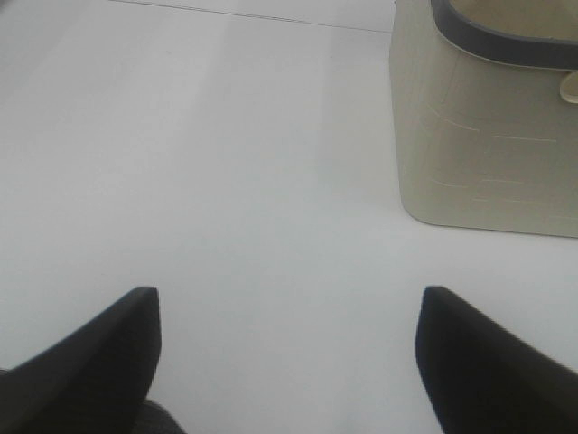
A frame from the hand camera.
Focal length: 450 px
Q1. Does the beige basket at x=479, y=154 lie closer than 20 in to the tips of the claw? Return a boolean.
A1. true

